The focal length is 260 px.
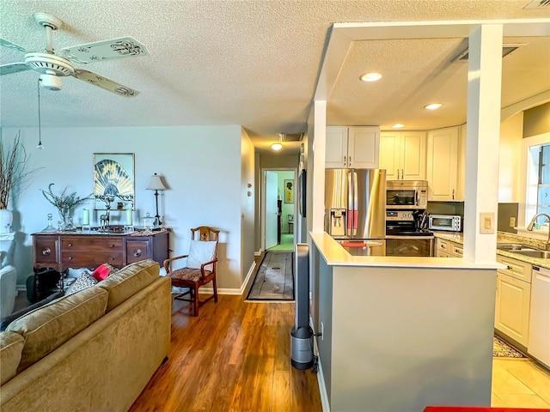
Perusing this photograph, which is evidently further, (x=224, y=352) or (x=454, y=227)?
(x=454, y=227)

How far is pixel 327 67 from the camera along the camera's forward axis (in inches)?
74.7

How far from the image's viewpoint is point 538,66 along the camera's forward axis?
1987 millimetres

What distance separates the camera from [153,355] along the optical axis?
193cm

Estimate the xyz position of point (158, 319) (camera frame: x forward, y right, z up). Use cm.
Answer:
(200, -89, -87)

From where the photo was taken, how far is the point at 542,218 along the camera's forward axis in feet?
8.99

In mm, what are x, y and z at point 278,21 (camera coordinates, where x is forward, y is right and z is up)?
(1451, 21, 1023)

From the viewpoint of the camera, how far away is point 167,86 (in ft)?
7.73

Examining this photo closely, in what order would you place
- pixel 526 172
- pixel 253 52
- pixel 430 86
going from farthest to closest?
pixel 526 172, pixel 430 86, pixel 253 52

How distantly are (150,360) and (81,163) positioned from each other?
3228 mm

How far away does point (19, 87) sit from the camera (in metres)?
2.44

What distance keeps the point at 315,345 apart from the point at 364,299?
3.60 ft

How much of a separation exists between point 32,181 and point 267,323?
394 centimetres

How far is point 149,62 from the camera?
1923 mm

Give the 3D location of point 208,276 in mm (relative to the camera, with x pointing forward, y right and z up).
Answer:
(3287, -834, -887)

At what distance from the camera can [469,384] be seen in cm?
144

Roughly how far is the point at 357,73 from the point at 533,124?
224 cm

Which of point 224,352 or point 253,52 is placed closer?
point 253,52

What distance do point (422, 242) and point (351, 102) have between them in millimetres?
2118

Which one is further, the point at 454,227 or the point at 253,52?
the point at 454,227

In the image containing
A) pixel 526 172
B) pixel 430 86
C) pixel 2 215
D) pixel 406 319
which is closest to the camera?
pixel 406 319

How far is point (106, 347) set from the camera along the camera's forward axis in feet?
4.56

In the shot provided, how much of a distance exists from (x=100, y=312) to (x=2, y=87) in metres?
2.48
